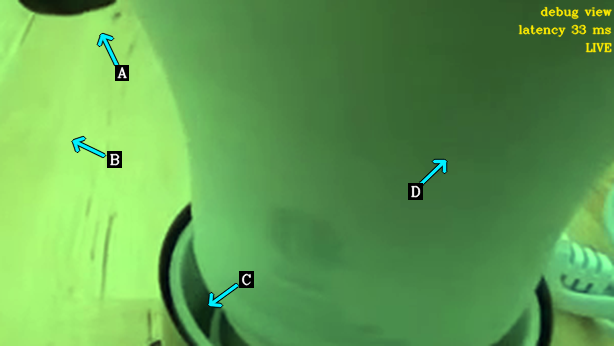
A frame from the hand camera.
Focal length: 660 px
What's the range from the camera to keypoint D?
0.051 meters.
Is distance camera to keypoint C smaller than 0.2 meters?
Yep.
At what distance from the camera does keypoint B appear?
0.234 meters.
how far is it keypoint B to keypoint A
0.100 meters.
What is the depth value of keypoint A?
0.318 meters.
